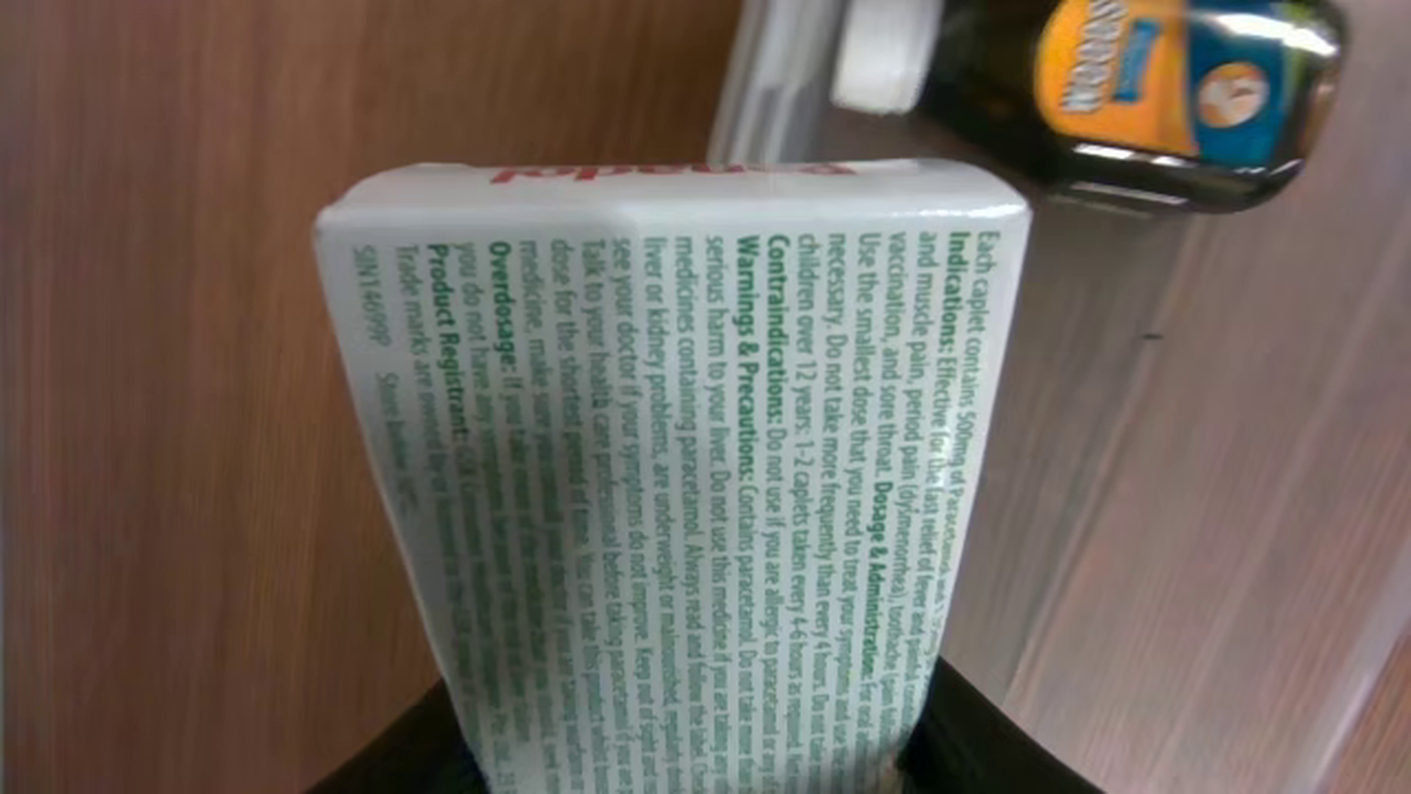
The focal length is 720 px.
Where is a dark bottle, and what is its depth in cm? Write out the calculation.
Position in the image: (1149, 100)
Opposite edges: (856, 105), (1328, 105)
Size in pixels = 1328 − 856 = 472 px
Physical size ≈ 10.8 cm
Distance = focal length × physical size ÷ size in pixels = 720 × 10.8 ÷ 472 = 16.5 cm
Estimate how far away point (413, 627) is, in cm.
27.5
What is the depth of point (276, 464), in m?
0.27
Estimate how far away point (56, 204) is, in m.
0.27
